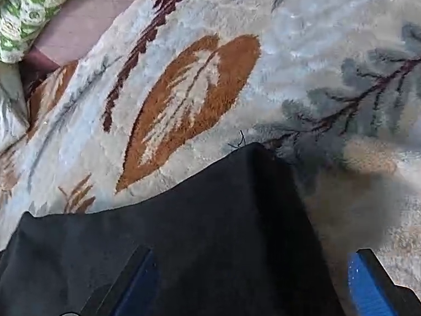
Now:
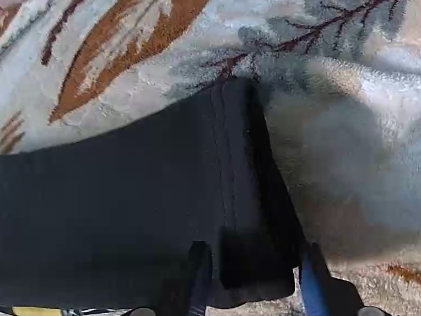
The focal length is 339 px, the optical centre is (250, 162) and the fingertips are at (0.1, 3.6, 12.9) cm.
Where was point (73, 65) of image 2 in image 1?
[132, 133]
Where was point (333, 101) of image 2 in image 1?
[370, 182]
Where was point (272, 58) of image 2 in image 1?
[313, 138]
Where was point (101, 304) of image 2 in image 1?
out of view
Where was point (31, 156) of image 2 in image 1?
[97, 214]
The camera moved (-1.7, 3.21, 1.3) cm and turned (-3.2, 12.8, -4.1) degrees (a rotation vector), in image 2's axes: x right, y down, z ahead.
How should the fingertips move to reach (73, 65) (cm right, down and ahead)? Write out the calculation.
In image 1: (132, 133)
Lens distortion: too large to triangulate
Depth by eye ≈ 25.9 cm
Right of the camera ≈ -15.5 cm
Down from the camera ≈ -8.5 cm
Offset = (right, down, depth) - fingertips = (-15.5, -8.5, 25.9) - (0.1, 3.6, 12.9) = (-15.6, -12.1, 13.0) cm
If I closed now, would that point be between the fingertips? no
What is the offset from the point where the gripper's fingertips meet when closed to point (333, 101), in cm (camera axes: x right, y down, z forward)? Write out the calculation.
In image 1: (370, 182)
Lens distortion: small
With the camera's turn undone = (370, 182) rotated by (3.2, -12.8, 4.1) degrees = (289, 168)
Shift in y = 168 - 101 = 67 px
Pixels from centre = 168 - 162 = 6 px
Depth = (focal length · move down - pixels from centre · move ahead) / shift = (339 · 3.21 - 6 · 1.3) / 67 = (1088.19 - 7.8) / 67 = 1080.39 / 67 = 16.1 cm
Right of the camera ≈ 4.1 cm
Down from the camera ≈ -3.0 cm
Offset = (right, down, depth) - fingertips = (4.1, -3.0, 16.1) - (0.1, 3.6, 12.9) = (4.0, -6.6, 3.2) cm
If I closed now, would that point be between the fingertips? no
